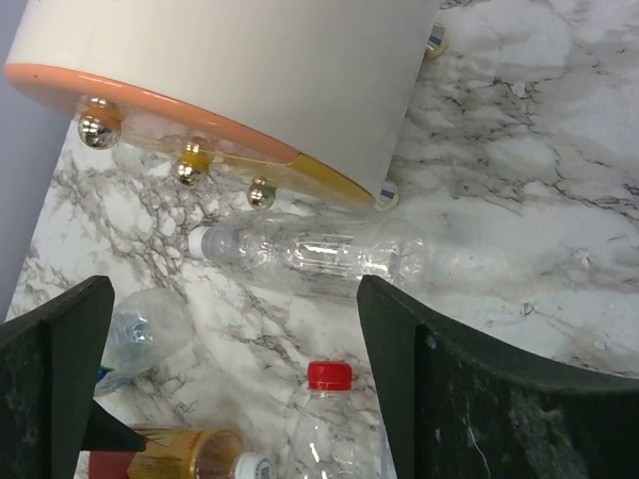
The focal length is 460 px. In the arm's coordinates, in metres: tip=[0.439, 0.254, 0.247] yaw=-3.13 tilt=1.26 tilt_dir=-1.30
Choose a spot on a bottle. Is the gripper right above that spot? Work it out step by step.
Bottle: pixel (285, 252)
Where the gripper would land: (444, 324)
Gap right in the picture ≈ -0.128 m
Gap up in the picture ≈ 0.070 m
Picture right, in the arm's axes = (cos(yaw), sin(yaw)) = (cos(-3.13), sin(-3.13)) = (-1.000, -0.012)
Picture up, in the arm's axes = (-sin(yaw), cos(yaw)) = (0.012, -1.000)
Move = gap right × picture right + gap up × picture up = -0.128 × (-1.000, -0.012) + 0.070 × (0.012, -1.000) = (0.129, -0.068) m
Target = tip + move = (0.439, 0.254) + (0.129, -0.068) = (0.568, 0.186) m
Length of the move = √(0.129² + (-0.068)²) = 0.146 m
Lined up (within 0.02 m)? 0.146 ≥ 0.02, so no
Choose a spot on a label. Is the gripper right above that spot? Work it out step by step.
Label: pixel (179, 452)
Where the gripper would land: (444, 324)
Gap right in the picture ≈ -0.203 m
Gap up in the picture ≈ -0.095 m
Picture right, in the arm's axes = (cos(yaw), sin(yaw)) = (cos(-3.13), sin(-3.13)) = (-1.000, -0.012)
Picture up, in the arm's axes = (-sin(yaw), cos(yaw)) = (0.012, -1.000)
Move = gap right × picture right + gap up × picture up = -0.203 × (-1.000, -0.012) + (-0.095) × (0.012, -1.000) = (0.202, 0.097) m
Target = tip + move = (0.439, 0.254) + (0.202, 0.097) = (0.641, 0.351) m
Length of the move = √(0.202² + 0.097²) = 0.224 m
Lined up (within 0.02 m)? 0.224 ≥ 0.02, so no
